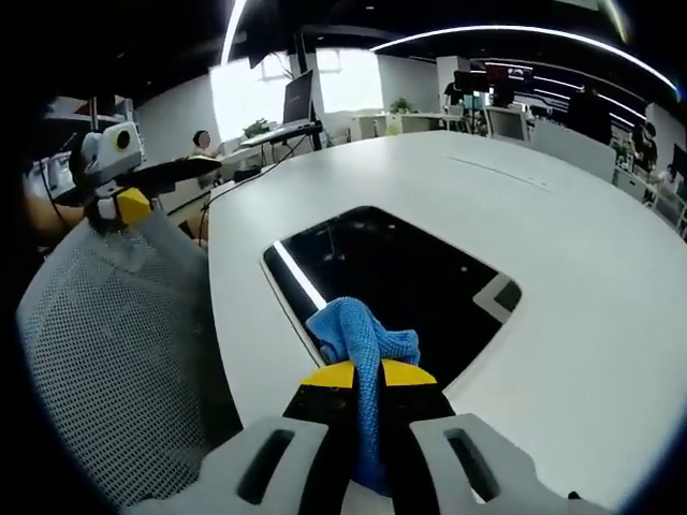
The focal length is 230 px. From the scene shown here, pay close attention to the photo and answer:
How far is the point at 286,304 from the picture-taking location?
0.583 ft

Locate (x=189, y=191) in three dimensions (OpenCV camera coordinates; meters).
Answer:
(-3.500, -1.386, 3.564)

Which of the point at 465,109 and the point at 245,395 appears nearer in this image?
the point at 245,395

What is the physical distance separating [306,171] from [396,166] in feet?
0.749

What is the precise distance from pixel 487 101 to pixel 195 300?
4950mm

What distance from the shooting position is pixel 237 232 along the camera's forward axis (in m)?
0.310

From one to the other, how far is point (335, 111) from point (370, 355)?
5.456 metres

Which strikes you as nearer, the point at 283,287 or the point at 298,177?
the point at 283,287

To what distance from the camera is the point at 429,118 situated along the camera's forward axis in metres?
3.707

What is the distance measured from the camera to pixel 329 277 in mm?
197

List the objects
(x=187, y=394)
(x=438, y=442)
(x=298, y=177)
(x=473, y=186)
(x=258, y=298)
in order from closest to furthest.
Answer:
1. (x=438, y=442)
2. (x=187, y=394)
3. (x=258, y=298)
4. (x=473, y=186)
5. (x=298, y=177)

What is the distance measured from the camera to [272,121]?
95.17 inches

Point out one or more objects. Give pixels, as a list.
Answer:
- grey mesh chair (107, 344)

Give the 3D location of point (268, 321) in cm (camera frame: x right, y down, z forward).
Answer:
(-7.3, 5.2, 16.9)

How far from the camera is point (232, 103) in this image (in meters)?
3.146

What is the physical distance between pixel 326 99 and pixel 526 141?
435.7 cm

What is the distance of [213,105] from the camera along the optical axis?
2.966 metres

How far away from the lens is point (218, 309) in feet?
0.604
